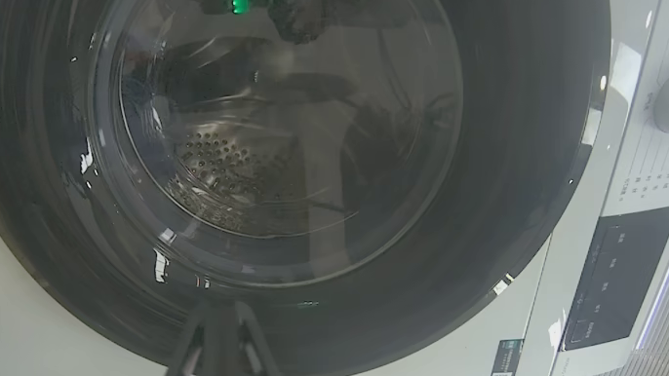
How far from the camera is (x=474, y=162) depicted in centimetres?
38.6

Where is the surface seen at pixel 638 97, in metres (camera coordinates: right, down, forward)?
(0.217, -0.064, 0.394)

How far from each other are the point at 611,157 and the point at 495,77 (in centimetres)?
12.4

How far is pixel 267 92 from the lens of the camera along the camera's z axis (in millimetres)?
389

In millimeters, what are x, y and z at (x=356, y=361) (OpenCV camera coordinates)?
(20, 156, 422)

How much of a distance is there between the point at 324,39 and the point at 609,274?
32.3 cm

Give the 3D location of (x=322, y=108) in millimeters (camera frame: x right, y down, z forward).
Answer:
(-10, -63, 396)

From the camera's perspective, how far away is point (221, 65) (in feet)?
1.231

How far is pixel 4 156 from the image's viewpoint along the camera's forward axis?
32.6 centimetres

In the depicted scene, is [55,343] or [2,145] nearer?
[2,145]

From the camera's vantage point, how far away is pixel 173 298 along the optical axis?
400 mm

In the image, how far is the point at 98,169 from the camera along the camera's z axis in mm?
365

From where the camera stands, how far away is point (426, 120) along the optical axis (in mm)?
395

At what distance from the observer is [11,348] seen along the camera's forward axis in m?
0.437

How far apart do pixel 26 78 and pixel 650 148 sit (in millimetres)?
473

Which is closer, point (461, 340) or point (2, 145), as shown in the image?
point (2, 145)

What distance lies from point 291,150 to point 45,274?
0.238 meters

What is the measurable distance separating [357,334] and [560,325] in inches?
7.64

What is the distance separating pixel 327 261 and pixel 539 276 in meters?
0.184

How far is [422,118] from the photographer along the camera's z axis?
1.295ft
